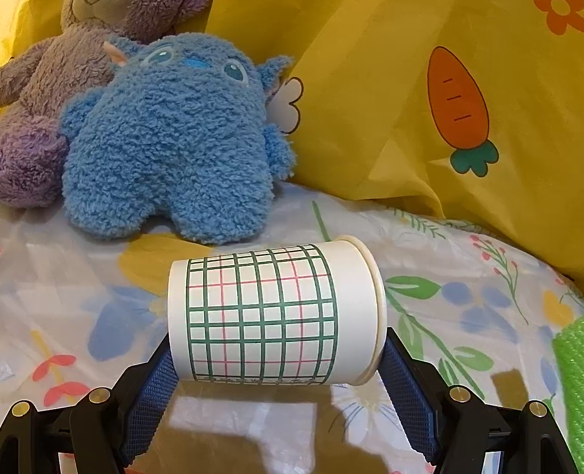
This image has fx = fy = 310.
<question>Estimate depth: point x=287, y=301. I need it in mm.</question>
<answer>101 mm</answer>
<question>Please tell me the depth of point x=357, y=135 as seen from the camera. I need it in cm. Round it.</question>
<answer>24 cm</answer>
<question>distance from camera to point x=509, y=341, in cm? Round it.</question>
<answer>22 cm</answer>
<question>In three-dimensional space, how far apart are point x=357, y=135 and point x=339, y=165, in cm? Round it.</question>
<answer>3 cm</answer>
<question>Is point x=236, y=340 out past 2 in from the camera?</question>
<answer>yes</answer>
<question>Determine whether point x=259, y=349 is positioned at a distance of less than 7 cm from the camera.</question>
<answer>no</answer>
